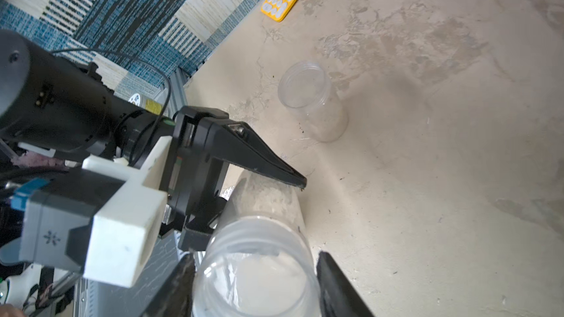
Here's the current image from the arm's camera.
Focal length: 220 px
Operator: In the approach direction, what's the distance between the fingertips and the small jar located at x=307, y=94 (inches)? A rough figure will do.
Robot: Close to 8 in.
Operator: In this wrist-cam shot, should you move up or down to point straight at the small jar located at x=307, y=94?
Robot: Move the hand up.
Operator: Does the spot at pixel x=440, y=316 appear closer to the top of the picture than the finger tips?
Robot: No.
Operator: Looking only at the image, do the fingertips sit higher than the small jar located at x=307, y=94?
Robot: No.
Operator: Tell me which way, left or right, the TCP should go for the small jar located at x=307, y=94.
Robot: Easy: right.
